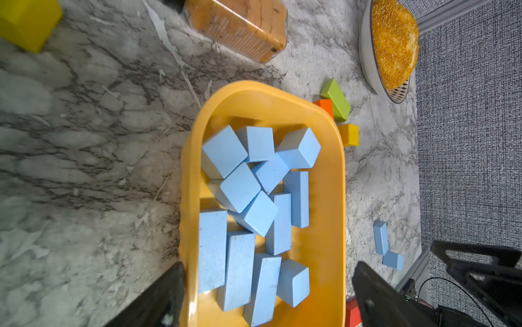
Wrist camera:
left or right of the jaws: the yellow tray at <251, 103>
Left for the yellow tray at <251, 103>.
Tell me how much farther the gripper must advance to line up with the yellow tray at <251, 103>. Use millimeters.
Around 87 millimeters to go.
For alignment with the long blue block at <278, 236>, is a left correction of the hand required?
No
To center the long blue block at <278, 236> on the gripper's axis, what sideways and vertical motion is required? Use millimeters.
It's 12 millimeters to the right and 60 millimeters down.
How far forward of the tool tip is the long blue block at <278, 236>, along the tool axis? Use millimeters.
The long blue block at <278, 236>: 78 millimeters.
